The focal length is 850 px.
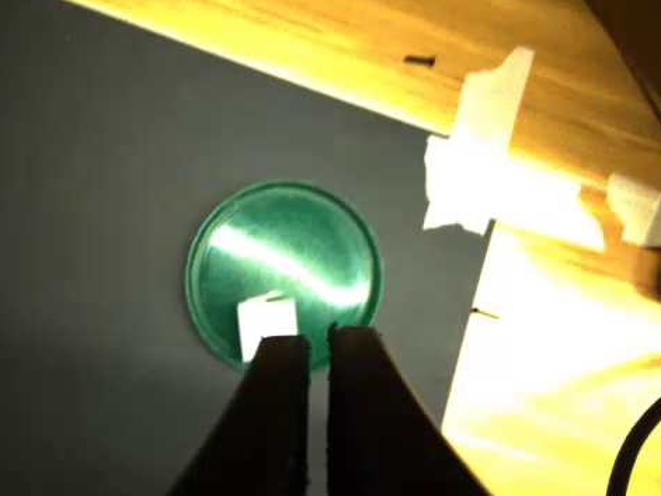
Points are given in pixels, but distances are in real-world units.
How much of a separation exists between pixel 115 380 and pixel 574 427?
0.603ft

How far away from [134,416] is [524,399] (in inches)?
6.07

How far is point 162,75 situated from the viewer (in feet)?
1.076

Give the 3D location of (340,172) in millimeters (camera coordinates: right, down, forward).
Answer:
(4, -30, 340)

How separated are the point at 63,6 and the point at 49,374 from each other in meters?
0.136

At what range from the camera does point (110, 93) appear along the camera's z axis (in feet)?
1.061

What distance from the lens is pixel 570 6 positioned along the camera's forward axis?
0.361 metres

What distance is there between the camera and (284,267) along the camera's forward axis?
1.063ft

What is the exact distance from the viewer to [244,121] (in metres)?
0.333

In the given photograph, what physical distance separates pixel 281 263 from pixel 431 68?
0.103 metres

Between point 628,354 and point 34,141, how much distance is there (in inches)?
9.87

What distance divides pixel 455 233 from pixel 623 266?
7.4 centimetres

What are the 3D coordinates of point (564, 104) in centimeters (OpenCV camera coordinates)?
(9.7, -5.9, 35.8)

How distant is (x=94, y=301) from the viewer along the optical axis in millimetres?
317

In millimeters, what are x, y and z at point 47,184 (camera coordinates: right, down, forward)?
(-105, -23, 316)

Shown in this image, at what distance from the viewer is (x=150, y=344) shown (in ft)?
1.046

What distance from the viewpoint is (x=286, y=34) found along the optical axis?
1.118ft

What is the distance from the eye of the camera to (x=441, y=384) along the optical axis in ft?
1.121
